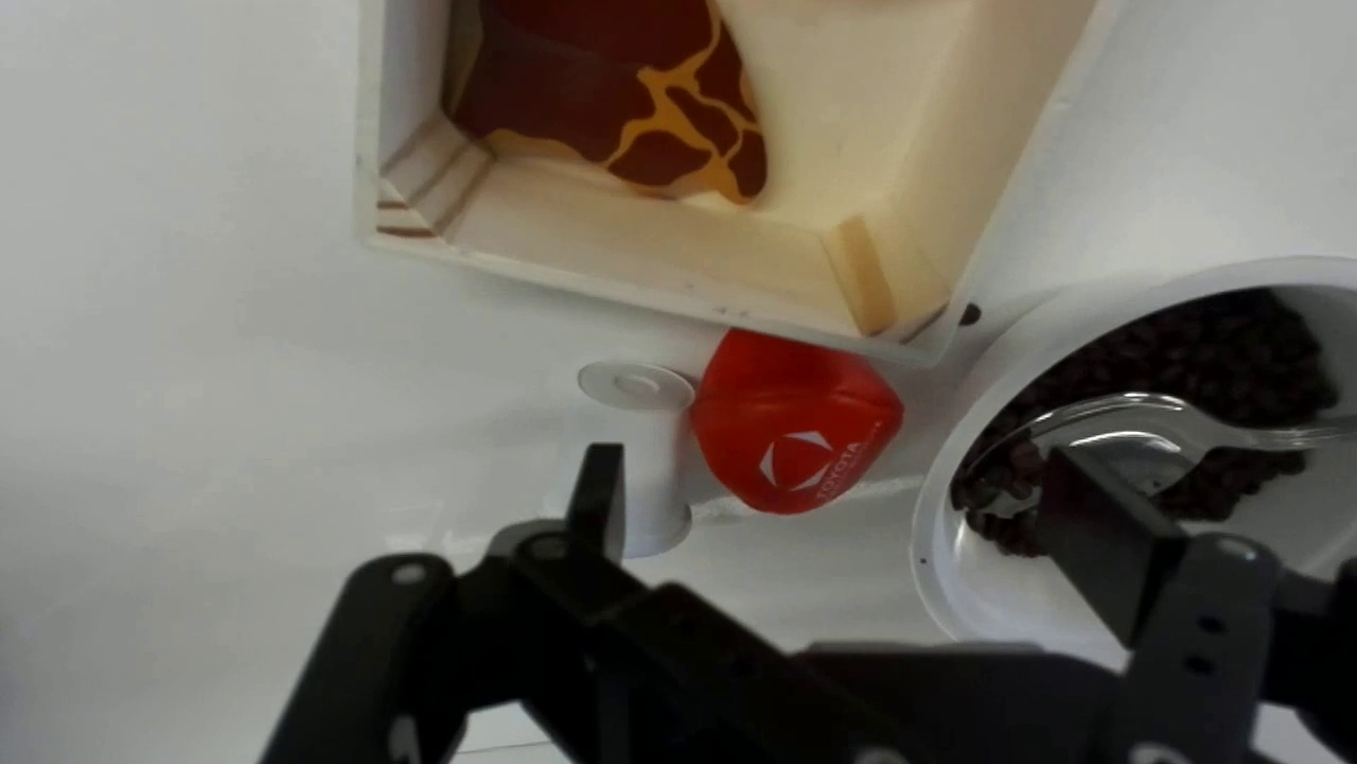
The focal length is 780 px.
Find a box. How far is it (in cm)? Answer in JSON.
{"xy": [641, 227], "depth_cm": 19.8}
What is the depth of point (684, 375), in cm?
25.3
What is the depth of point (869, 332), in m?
0.18
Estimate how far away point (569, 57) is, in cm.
19.1
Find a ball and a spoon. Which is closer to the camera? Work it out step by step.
Ball: at (792, 424), depth ≈ 21.1 cm
Spoon: at (1176, 424), depth ≈ 24.2 cm
Compare the depths: 21.1 < 24.2
Closer to the camera: ball
